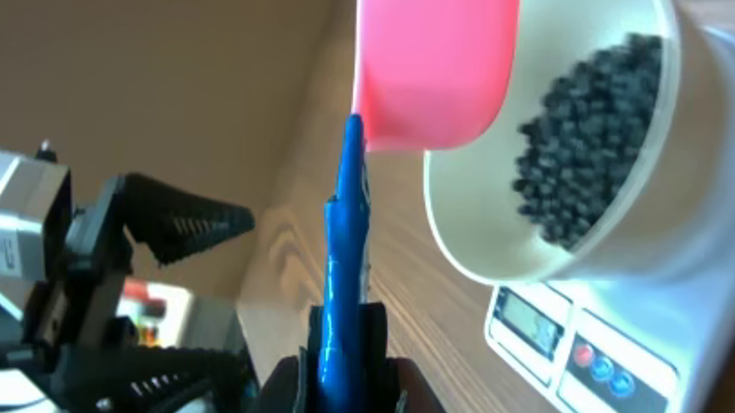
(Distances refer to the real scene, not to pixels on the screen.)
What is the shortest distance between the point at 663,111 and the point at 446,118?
11.8cm

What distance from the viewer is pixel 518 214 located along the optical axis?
13.98 inches

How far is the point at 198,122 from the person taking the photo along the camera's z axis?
3.210 ft

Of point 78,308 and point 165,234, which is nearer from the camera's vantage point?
point 78,308

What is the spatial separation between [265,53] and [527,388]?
75.6 cm

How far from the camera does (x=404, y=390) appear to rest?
80 millimetres

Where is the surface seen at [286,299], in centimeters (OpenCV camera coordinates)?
(-11.7, 13.4, 85.8)

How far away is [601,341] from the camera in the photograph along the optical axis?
0.318 metres

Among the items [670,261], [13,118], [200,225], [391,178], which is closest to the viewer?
[670,261]

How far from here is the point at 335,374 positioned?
82 millimetres

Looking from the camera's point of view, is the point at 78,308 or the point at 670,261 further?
the point at 78,308

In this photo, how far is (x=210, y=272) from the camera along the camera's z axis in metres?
1.094

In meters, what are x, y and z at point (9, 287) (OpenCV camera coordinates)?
(-0.165, 0.037, 0.266)

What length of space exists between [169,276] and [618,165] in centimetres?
92.6

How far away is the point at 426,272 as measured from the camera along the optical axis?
0.529 m

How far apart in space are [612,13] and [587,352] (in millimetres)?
182

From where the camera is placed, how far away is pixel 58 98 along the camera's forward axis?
88.8 centimetres

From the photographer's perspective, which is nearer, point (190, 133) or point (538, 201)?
point (538, 201)

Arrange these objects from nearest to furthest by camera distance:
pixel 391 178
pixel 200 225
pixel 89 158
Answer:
pixel 200 225 < pixel 391 178 < pixel 89 158

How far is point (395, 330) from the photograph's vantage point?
557 millimetres

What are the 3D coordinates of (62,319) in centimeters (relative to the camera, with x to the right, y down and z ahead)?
(-15.4, 5.7, 29.4)

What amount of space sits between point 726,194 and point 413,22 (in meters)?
0.196

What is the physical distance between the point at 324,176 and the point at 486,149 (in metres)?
0.479
